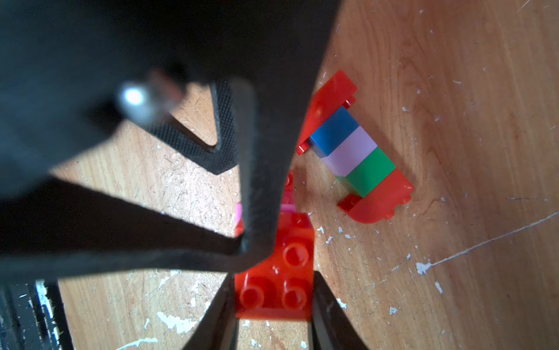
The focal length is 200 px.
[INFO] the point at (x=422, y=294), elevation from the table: 0.0 centimetres
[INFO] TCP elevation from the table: 8.7 centimetres
